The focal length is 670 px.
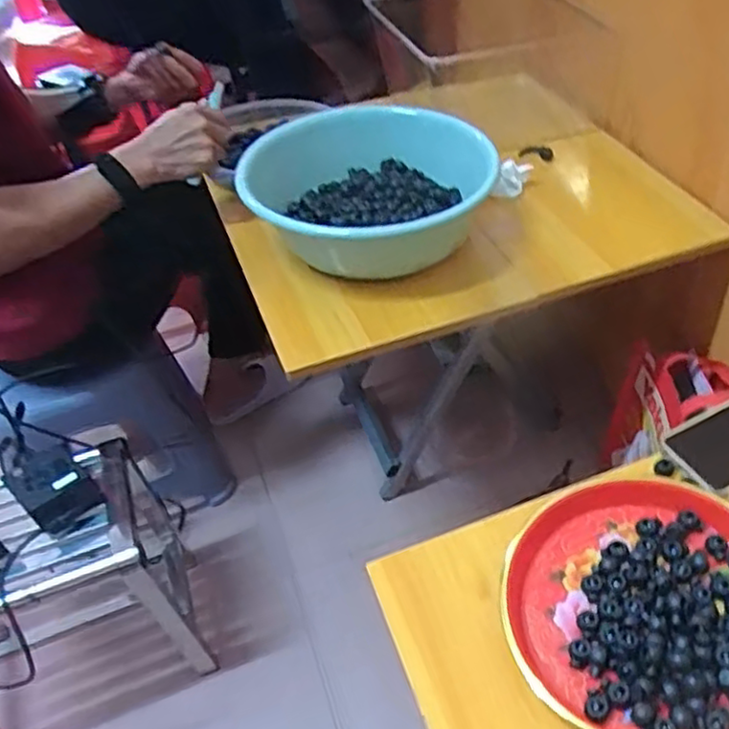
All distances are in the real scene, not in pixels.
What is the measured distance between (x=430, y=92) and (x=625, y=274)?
52.4cm

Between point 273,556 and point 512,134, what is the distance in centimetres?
81.4

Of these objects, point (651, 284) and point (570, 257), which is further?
point (651, 284)

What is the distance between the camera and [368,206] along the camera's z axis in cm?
85.4

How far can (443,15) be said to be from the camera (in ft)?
3.814

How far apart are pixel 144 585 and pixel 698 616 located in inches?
25.43

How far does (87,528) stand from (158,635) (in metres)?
0.283

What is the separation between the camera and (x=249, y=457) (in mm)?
1315

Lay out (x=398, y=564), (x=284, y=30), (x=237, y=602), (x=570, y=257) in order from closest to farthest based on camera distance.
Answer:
(x=398, y=564), (x=570, y=257), (x=237, y=602), (x=284, y=30)

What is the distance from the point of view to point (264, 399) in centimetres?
137.5

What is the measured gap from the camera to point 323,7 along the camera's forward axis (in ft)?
4.262

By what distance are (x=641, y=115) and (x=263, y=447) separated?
2.847 feet

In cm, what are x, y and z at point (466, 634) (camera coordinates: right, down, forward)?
(8.7, 23.2, 55.0)

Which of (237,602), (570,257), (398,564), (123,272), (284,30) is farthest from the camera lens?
(284,30)

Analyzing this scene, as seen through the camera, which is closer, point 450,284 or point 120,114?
point 450,284

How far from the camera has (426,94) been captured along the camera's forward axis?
1.133 metres

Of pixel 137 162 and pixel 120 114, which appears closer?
pixel 137 162

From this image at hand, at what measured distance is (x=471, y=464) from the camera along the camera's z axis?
121.7 cm

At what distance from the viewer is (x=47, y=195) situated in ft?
2.733

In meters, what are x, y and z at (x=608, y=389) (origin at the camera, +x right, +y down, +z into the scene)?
(0.423, 0.043, 1.113)

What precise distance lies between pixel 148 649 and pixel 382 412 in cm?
59.8

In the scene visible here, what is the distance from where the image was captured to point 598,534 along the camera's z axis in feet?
1.727

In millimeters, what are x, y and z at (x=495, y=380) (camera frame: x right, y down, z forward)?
(221, 29, 1106)
